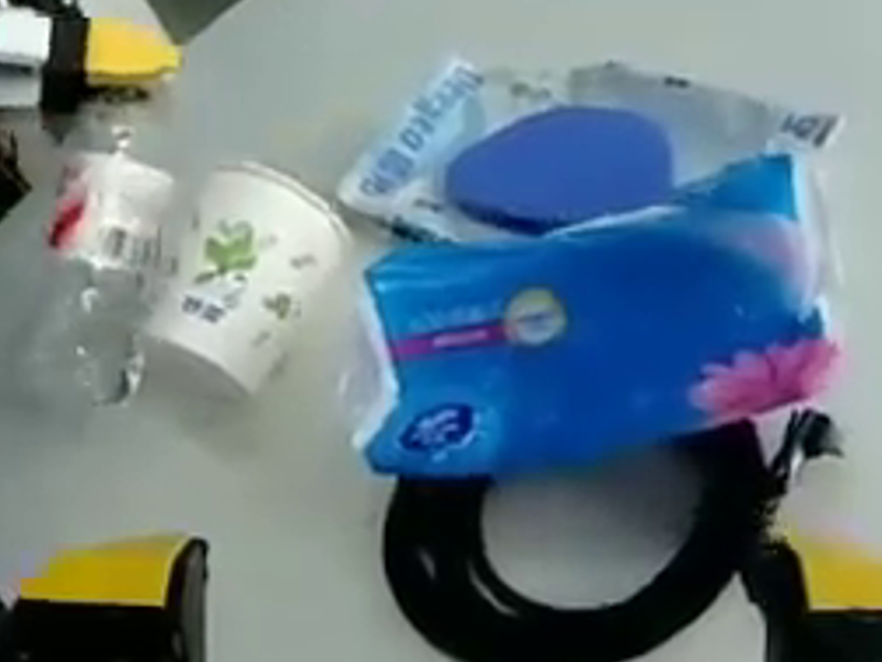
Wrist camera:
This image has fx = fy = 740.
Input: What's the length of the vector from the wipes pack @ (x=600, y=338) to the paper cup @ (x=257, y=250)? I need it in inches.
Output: ~5.7 inches.
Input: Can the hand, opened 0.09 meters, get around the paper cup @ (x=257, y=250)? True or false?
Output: True.
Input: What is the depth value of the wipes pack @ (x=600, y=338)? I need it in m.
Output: ~0.196 meters.
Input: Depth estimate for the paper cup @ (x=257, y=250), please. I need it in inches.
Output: ~10.9 inches.
